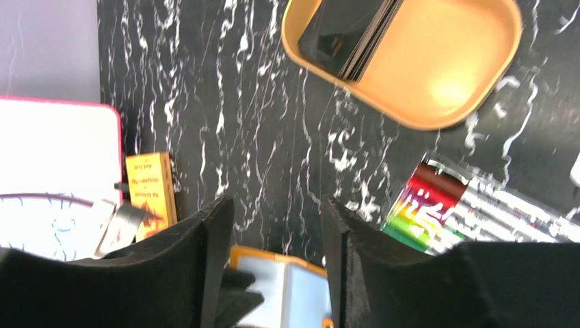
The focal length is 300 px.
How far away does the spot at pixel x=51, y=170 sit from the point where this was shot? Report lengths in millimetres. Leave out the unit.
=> 515
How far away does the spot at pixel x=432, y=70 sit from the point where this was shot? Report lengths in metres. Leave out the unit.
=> 0.249
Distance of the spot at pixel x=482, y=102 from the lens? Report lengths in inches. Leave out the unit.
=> 8.6
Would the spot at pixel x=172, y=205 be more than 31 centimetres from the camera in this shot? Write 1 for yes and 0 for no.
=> 1
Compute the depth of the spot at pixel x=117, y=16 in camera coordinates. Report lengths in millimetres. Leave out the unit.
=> 550
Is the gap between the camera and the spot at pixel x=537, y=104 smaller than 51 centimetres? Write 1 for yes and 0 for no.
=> 1
